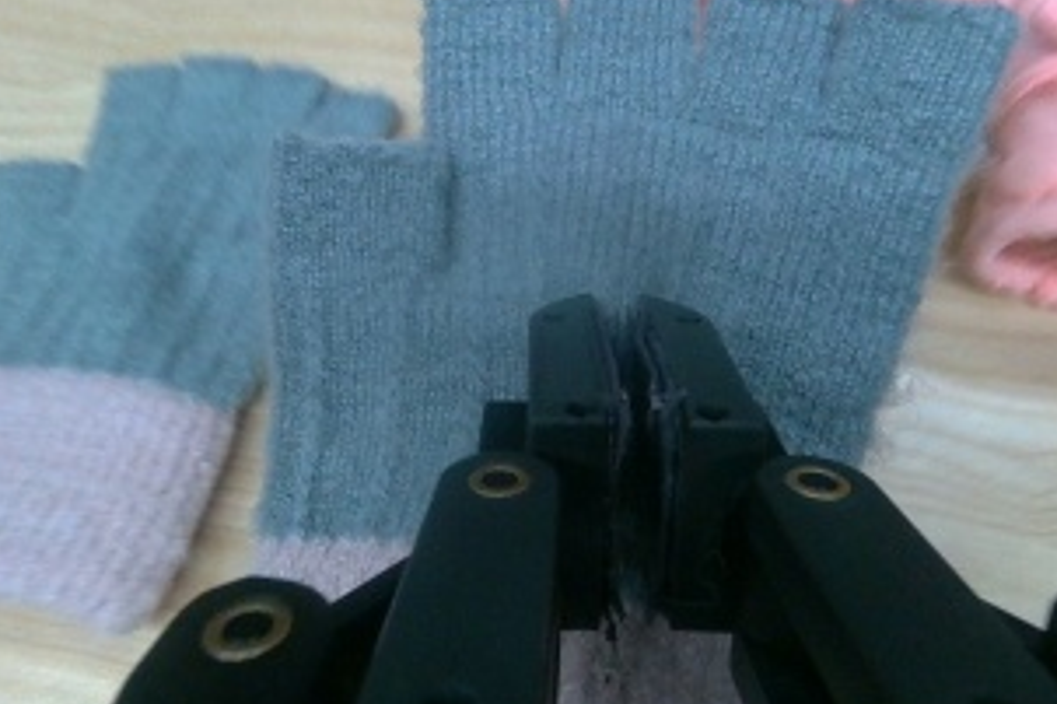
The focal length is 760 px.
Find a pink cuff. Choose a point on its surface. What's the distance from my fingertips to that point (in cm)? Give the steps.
Where the fingertips would meet: pixel (598, 373), depth ≈ 11.2 cm
Pink cuff: pixel (26, 495), depth ≈ 16.3 cm
Forward = object depth − fingertip depth = 16.3 − 11.2 = 5.1 cm
Right of the fingertips ≈ -11.9 cm
Down from the fingertips ≈ 2.9 cm
Total distance = √(forward² + right² + down²) = √(5.1² + (-11.9)² + 2.9²) = 13.3 cm
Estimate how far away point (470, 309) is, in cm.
10.4
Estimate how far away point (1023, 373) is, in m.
0.181
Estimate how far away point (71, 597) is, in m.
0.155
